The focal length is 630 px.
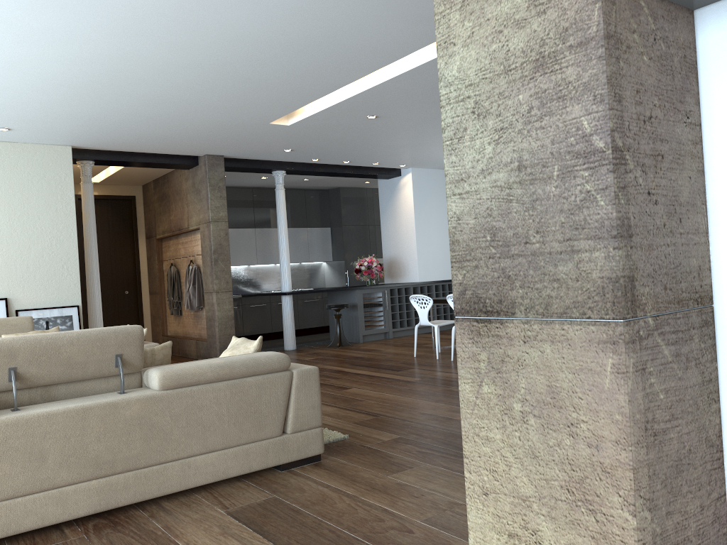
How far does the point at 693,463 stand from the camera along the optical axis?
1.48 m

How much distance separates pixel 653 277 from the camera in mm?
1411

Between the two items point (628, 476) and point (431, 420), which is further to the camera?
point (431, 420)

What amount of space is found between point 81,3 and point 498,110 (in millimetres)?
3542

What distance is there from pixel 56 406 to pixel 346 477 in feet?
5.13

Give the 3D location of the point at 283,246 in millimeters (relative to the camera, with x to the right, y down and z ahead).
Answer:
(-1288, -418, 10152)

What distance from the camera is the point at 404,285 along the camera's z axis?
1108 centimetres

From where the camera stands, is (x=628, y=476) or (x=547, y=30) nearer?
(x=628, y=476)

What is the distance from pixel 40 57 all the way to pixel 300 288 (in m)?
8.35

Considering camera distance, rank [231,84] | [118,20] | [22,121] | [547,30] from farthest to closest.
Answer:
[22,121], [231,84], [118,20], [547,30]

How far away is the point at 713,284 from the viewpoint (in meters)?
1.57

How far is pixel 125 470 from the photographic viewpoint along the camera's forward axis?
319 centimetres

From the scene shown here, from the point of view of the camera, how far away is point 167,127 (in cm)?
732

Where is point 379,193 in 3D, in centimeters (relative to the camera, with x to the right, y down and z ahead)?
(31, -152, 1206)

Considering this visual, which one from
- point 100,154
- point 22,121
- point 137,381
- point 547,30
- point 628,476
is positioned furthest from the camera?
point 100,154

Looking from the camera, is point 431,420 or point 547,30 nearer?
point 547,30

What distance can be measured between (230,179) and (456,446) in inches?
330

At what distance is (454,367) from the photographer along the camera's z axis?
7.22 meters

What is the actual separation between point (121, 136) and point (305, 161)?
3131 mm

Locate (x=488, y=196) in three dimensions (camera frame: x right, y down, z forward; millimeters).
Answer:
(320, -194, 1617)

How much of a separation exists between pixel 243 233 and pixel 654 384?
11.3 metres

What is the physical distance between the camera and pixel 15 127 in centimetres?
690

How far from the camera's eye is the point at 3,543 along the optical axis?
2.92 metres
